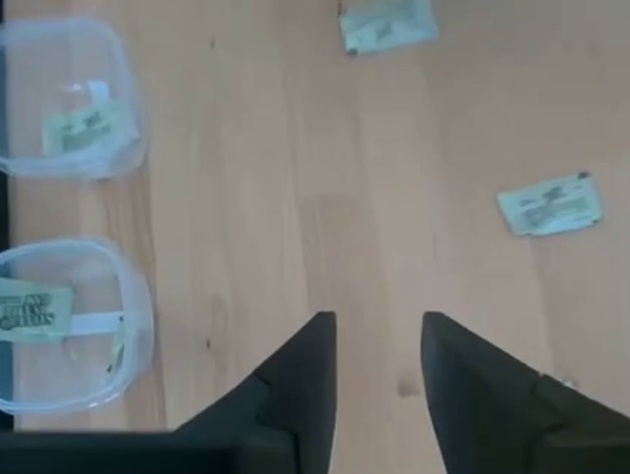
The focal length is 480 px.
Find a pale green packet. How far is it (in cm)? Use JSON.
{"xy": [24, 307], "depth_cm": 25.6}
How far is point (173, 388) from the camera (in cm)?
28.0
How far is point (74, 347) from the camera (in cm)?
28.2
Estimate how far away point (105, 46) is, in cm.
31.6
